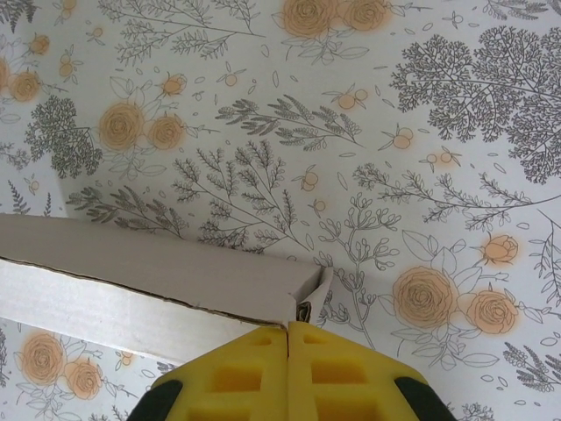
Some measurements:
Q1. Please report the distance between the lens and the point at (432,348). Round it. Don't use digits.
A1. Twenty-two centimetres

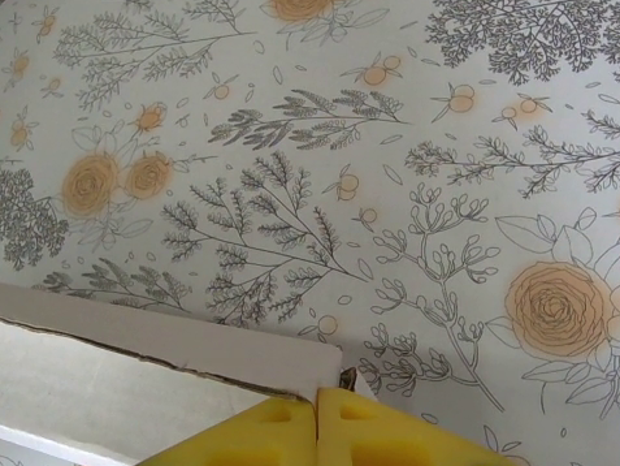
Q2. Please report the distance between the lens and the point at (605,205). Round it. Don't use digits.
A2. Twenty-one centimetres

